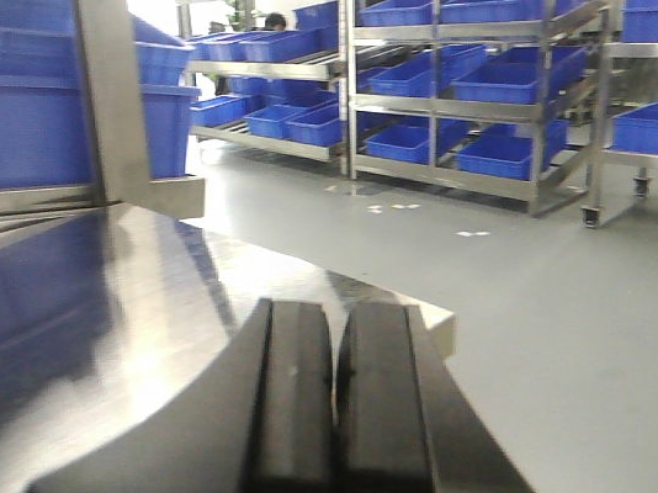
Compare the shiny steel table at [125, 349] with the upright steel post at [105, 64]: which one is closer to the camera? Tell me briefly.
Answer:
The shiny steel table.
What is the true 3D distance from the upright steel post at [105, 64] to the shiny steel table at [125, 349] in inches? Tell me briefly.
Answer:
They're about 17.3 inches apart.
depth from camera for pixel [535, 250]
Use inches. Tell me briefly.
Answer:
Its depth is about 102.1 inches.
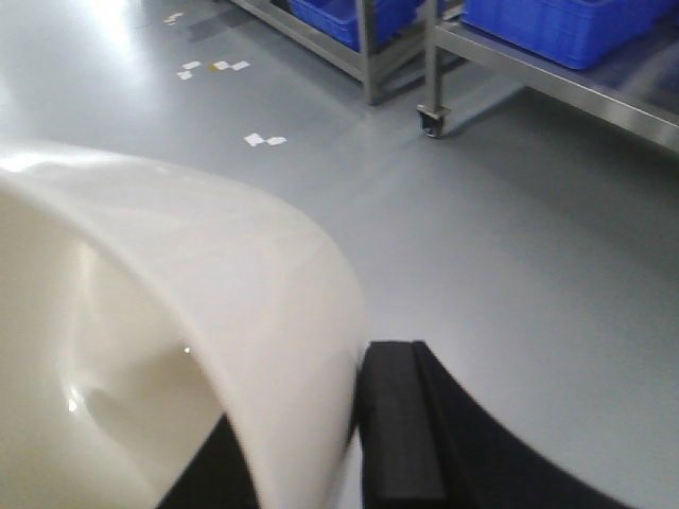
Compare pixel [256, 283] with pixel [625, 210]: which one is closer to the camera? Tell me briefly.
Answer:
Pixel [256, 283].
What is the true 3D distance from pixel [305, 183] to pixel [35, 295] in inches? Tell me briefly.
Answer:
They're about 57.5 inches apart.
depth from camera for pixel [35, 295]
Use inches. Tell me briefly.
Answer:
Its depth is about 6.6 inches.
